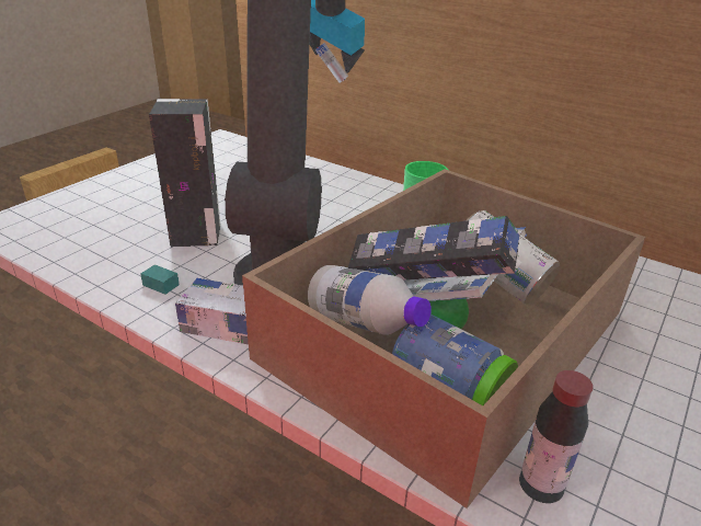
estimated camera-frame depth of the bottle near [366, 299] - 62.0cm
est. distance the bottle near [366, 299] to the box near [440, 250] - 9.5cm
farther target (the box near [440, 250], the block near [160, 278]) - The block
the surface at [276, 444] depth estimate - 168.5cm
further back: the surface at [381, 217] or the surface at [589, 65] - The surface at [589, 65]
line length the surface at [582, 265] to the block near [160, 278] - 57.5cm
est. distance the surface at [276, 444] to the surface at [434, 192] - 108.5cm
